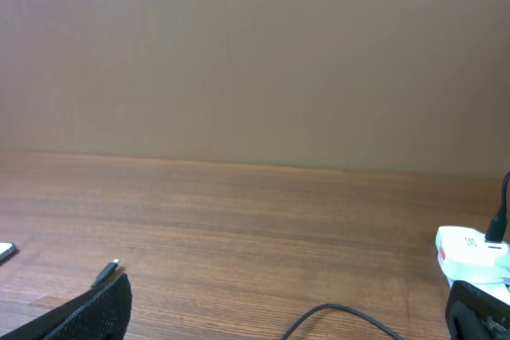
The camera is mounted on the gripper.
Check whether the socket seen at x=479, y=251 sits less than 20 centimetres away from the jaw tips.
no
